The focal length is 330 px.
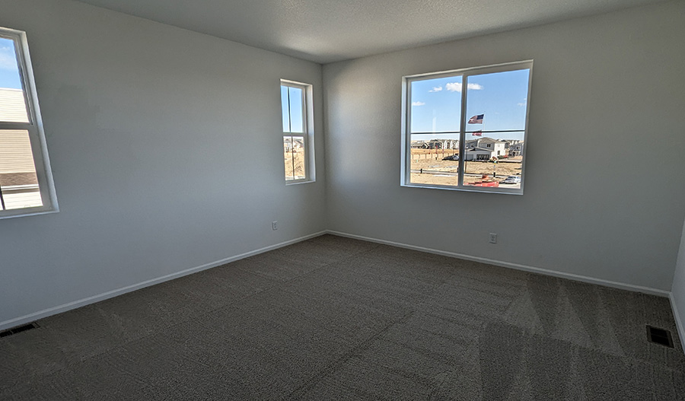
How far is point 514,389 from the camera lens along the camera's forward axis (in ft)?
6.14

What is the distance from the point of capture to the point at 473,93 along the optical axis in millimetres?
3758

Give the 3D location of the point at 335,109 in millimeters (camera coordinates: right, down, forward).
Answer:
(-108, -1366, 4879)

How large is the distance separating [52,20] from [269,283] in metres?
2.89

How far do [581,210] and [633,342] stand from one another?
134 centimetres

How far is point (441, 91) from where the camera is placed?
13.2ft

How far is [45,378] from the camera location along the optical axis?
2.02 metres

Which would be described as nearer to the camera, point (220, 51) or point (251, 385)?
point (251, 385)

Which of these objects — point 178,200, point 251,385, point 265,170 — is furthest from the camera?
point 265,170

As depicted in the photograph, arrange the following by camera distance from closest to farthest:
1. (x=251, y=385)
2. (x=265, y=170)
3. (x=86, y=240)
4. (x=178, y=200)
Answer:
(x=251, y=385)
(x=86, y=240)
(x=178, y=200)
(x=265, y=170)

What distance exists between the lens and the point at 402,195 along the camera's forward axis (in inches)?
174

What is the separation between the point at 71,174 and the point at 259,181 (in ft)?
6.32

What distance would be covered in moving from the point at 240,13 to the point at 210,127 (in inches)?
50.8

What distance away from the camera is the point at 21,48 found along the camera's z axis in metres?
2.55

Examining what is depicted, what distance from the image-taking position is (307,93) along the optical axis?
15.9 feet

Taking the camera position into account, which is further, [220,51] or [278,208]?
[278,208]

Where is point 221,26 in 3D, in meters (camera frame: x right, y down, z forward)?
(-1.21, -1.74, 3.26)

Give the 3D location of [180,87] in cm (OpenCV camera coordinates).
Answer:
(-169, -117, 340)

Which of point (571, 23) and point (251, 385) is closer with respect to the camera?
point (251, 385)

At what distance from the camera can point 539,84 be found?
10.8 feet

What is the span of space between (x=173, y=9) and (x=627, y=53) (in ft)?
13.1

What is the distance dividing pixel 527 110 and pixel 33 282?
4.81 m

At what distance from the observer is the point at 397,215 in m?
4.52
